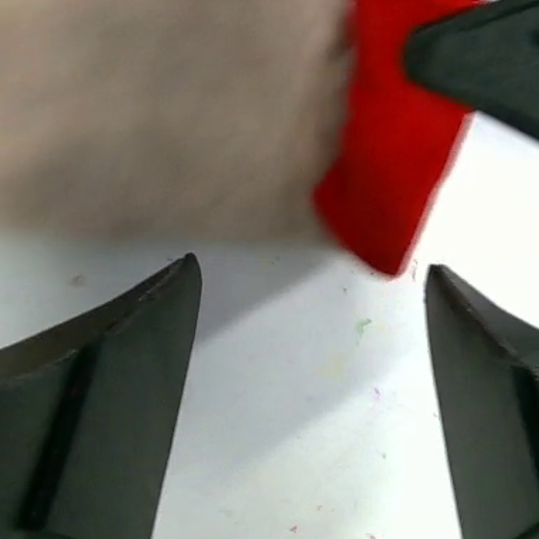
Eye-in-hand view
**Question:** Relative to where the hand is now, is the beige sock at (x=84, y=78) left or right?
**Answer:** left

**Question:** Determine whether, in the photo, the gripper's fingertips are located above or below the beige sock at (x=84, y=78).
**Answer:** Below.

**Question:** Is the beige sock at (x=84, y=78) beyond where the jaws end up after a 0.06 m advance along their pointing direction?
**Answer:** No.

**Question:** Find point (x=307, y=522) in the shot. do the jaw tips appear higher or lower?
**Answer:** Higher.

